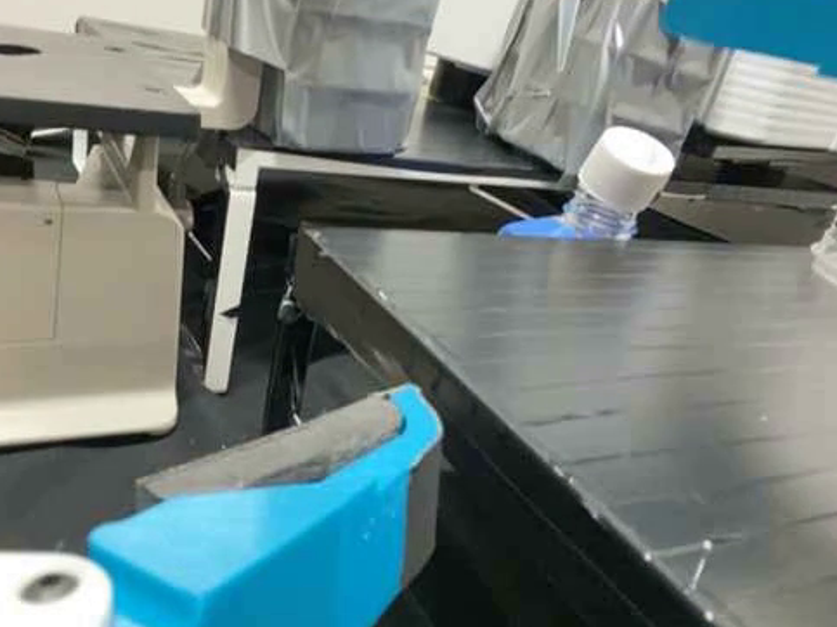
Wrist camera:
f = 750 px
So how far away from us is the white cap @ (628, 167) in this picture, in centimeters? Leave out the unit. 36.5
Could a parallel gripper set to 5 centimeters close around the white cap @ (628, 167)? yes
